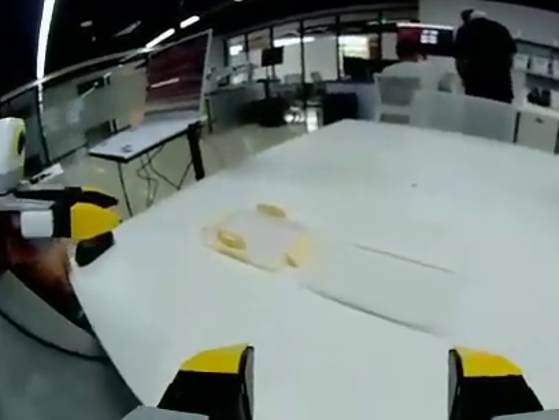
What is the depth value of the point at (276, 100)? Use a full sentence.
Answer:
Seen from the camera, the point at (276, 100) lies at a depth of 505.8 cm.
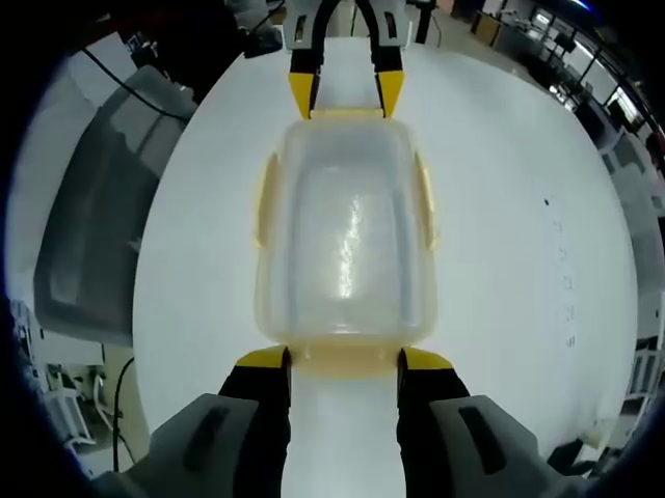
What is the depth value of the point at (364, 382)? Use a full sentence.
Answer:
Seen from the camera, the point at (364, 382) lies at a depth of 16.9 cm.
